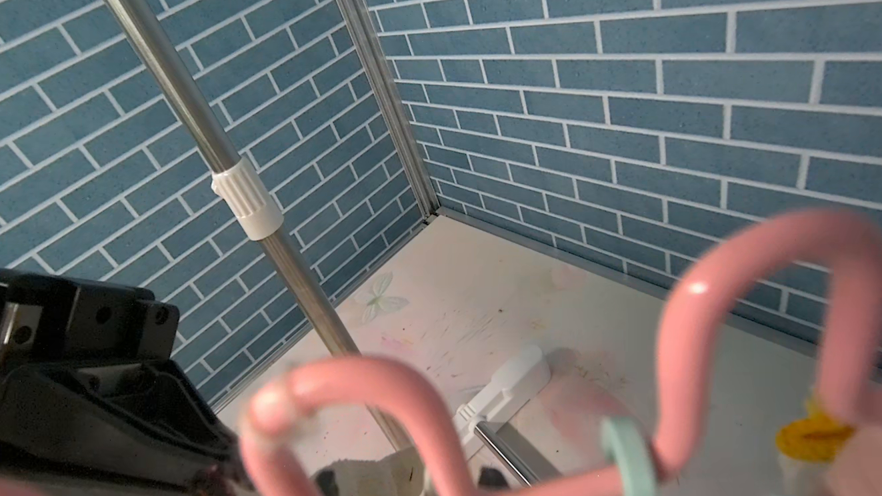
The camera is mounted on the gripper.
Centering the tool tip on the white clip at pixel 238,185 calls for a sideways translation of 10.8 cm to the left.
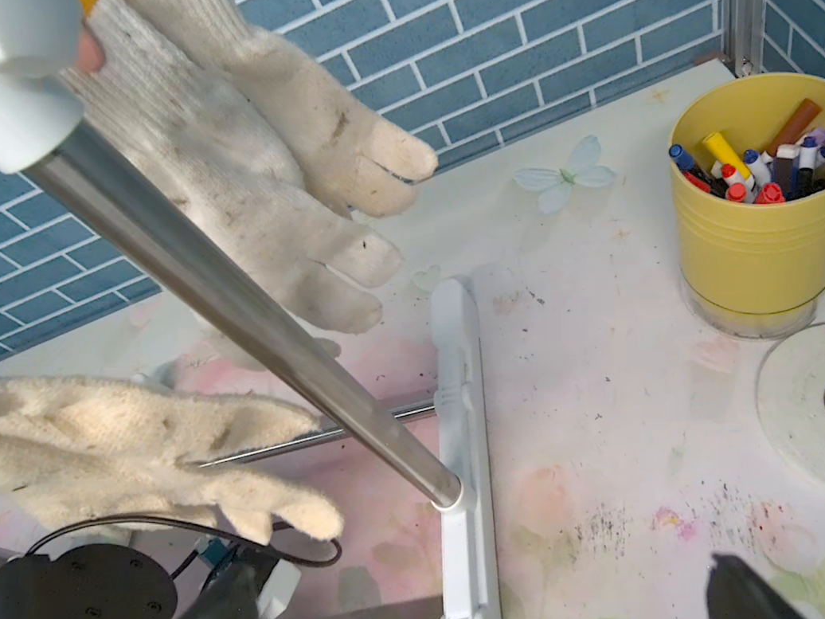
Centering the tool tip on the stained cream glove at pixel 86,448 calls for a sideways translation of 16.1 cm to the left.
